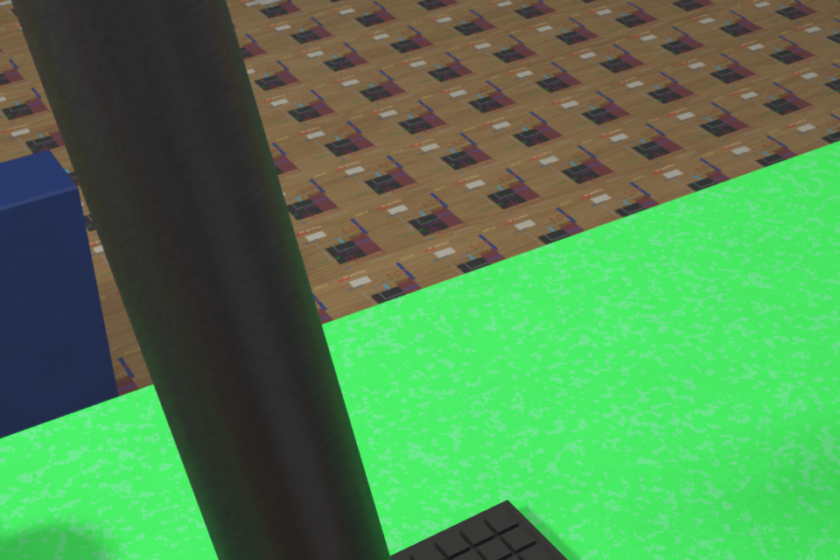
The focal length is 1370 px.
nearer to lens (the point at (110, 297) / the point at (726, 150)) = The point at (110, 297)
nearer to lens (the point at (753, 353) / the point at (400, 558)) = The point at (400, 558)
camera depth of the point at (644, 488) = 93.7 cm
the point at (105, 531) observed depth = 91.6 cm
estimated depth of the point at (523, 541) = 87.6 cm
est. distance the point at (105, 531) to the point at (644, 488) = 36.5 cm
